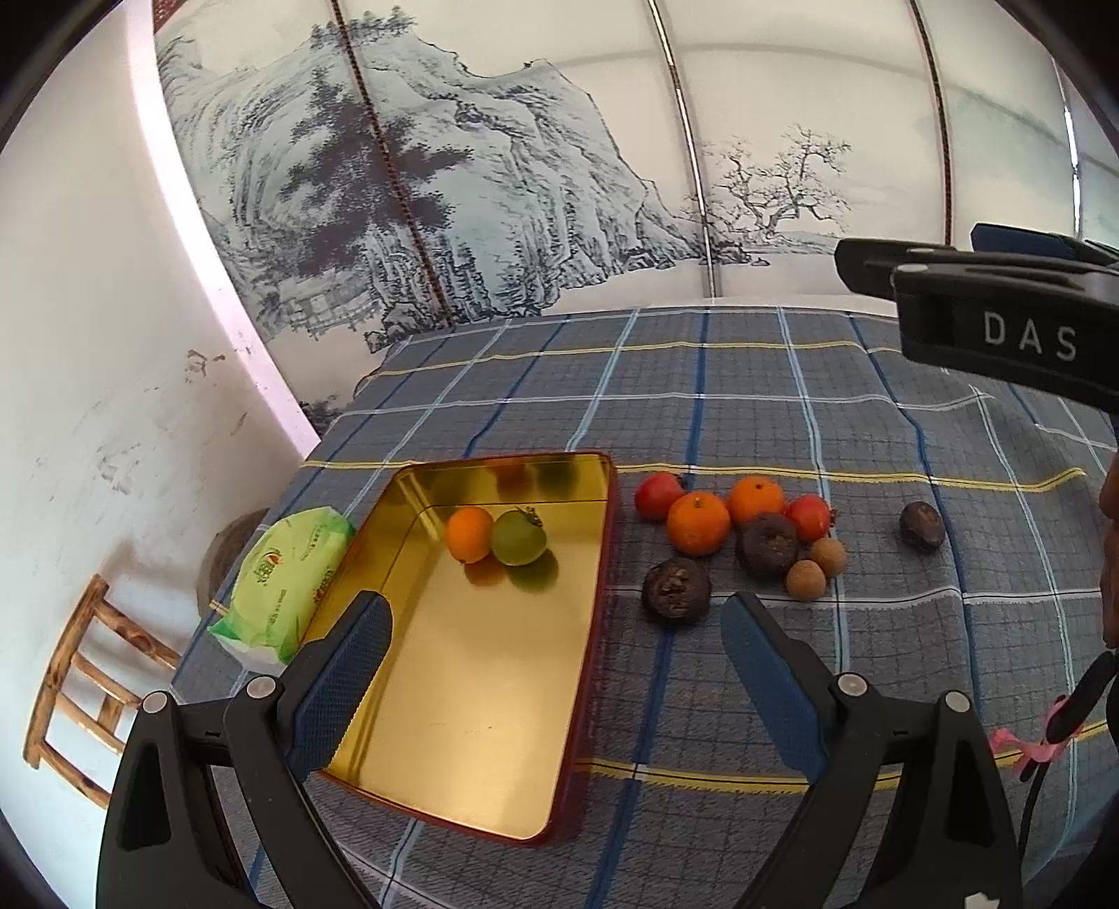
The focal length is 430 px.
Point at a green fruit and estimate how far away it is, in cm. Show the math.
Pixel: (518, 539)
Edges: (516, 510), (520, 566)
Span in pixels = √((520 − 516)² + (566 − 510)²) = 56 px
Actual span ≈ 3.7 cm
Depth = focal length × actual span / span in pixels = 430 × 3.7 / 56 = 28.4 cm
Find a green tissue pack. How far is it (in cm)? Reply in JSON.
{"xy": [287, 581], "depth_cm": 26.3}
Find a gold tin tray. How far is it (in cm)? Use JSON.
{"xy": [490, 700], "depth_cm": 22.4}
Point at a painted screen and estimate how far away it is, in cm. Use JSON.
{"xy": [490, 175], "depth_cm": 58.4}
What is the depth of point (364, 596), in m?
0.100
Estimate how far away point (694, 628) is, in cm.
22.8
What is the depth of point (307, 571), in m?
0.274
